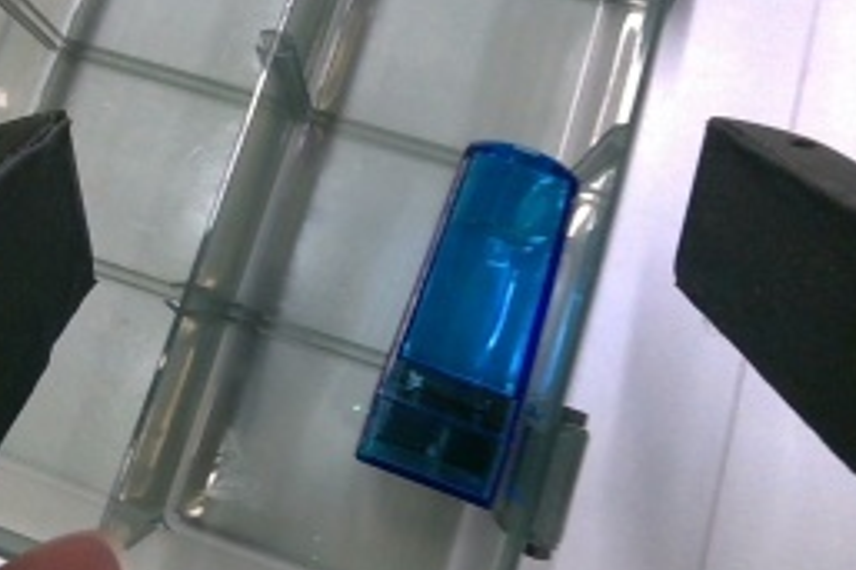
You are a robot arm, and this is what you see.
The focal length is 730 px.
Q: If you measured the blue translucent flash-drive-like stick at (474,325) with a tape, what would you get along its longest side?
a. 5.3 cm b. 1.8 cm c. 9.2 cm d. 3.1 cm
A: a. 5.3 cm
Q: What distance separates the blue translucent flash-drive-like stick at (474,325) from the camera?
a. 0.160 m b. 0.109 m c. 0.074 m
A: b. 0.109 m
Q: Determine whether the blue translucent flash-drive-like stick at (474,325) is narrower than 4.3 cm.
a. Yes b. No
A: a. Yes
